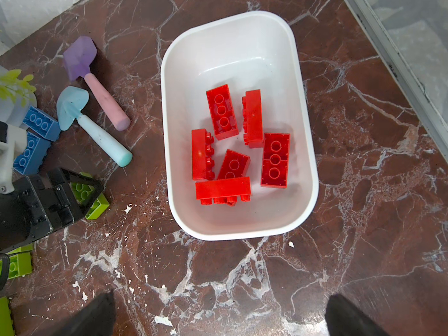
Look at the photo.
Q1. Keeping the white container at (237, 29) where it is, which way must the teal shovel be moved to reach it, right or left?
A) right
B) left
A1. A

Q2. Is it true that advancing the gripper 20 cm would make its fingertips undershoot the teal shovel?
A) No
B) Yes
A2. B

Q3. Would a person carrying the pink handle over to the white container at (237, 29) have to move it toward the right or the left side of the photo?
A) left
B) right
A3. B

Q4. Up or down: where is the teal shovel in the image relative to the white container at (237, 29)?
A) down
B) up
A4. A

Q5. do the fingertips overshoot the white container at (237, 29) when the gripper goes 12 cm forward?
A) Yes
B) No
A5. B

